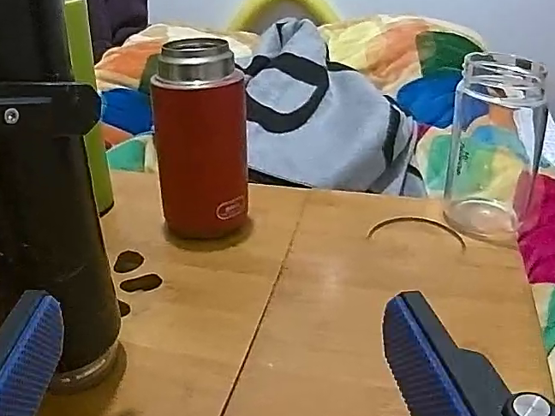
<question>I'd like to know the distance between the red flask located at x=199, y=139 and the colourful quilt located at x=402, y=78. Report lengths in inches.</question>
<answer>26.4 inches</answer>
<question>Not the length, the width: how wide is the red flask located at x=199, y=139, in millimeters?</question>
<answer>60 millimeters</answer>
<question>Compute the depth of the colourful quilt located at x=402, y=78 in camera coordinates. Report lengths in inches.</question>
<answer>35.1 inches</answer>
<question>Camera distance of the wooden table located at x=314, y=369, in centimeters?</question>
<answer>24.4 centimeters</answer>
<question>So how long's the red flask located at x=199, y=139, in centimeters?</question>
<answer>13.5 centimeters</answer>
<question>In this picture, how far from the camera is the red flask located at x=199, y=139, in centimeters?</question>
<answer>32.9 centimeters</answer>
